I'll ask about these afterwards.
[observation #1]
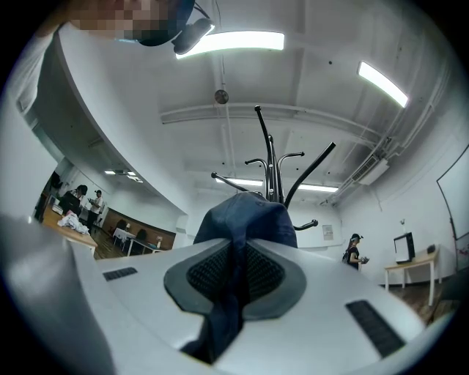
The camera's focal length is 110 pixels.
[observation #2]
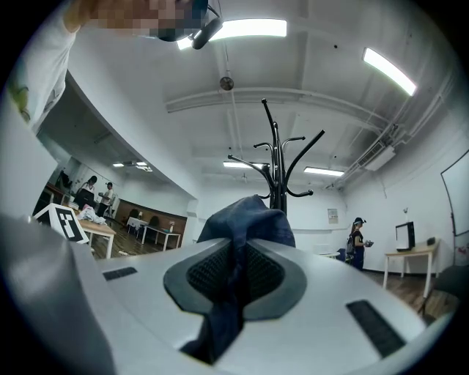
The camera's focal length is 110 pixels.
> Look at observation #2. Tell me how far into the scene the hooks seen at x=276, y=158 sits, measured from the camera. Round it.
0.4 m
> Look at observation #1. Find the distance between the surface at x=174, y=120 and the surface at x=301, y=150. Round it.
3.0 m
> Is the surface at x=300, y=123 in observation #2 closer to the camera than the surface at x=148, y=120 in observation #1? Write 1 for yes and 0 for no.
0
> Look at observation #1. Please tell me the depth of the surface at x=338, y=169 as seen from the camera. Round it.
2.6 m
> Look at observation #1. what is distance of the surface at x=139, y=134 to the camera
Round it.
1.6 m
